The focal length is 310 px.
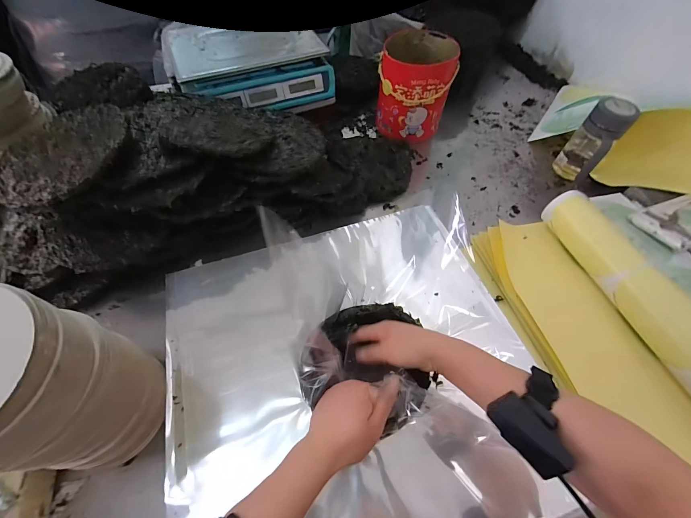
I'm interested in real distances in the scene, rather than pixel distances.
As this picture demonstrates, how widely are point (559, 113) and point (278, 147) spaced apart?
76.8cm

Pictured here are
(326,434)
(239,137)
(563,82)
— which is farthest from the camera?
(563,82)

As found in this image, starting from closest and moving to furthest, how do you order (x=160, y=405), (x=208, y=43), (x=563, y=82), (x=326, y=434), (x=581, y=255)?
(x=326, y=434)
(x=160, y=405)
(x=581, y=255)
(x=208, y=43)
(x=563, y=82)

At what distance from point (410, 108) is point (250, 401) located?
68.0 centimetres

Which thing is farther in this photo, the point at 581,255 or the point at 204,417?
the point at 581,255

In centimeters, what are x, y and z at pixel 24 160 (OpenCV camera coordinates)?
(-47.6, -14.7, 45.4)

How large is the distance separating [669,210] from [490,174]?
0.33 meters

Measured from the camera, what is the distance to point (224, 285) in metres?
0.55

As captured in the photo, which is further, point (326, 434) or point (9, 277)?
point (9, 277)

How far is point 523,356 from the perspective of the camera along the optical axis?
1.585 feet

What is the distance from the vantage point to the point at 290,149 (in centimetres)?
56.0

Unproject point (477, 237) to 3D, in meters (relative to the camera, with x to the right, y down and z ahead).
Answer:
(0.258, -0.041, 0.599)

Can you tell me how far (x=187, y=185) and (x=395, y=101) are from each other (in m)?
0.50

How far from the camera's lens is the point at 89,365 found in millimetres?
306

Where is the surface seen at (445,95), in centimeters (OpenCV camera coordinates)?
(23.2, -37.9, 71.1)

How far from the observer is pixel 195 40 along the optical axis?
693 mm

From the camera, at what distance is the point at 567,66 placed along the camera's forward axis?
97.8cm

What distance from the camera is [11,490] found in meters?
0.35

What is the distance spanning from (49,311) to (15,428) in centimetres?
9.7

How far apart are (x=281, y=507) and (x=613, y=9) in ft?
4.31

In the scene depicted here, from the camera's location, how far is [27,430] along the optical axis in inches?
10.16

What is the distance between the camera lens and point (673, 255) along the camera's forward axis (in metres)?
0.55

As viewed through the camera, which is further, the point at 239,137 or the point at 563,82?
the point at 563,82
